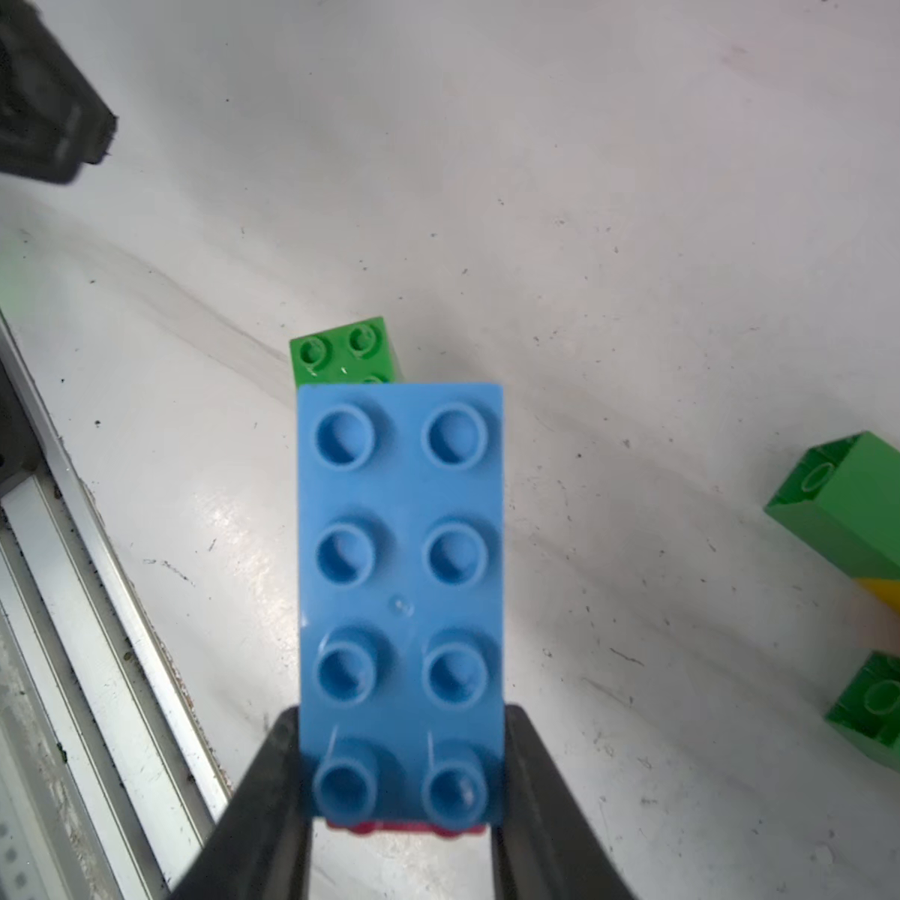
Asked which side of the green brick near (x=862, y=504) the green cube near (x=346, y=354) is on, which answer would be a lie, right or left?
Right.
Suppose a lens blur is added that grows stronger with distance from the camera. Which of the green cube near (x=346, y=354) or the blue brick near (x=401, y=448) would be more blurred?
The green cube.
A pointer held at the green cube near (x=346, y=354) should indicate the green brick near (x=862, y=504). Which way in the image does it aim horizontally, right or left?
Right.
Someone ordered these by distance from the lens, farthest first: the green brick near (x=862, y=504), then the blue brick near (x=401, y=448). Is that correct or wrong?
Correct.
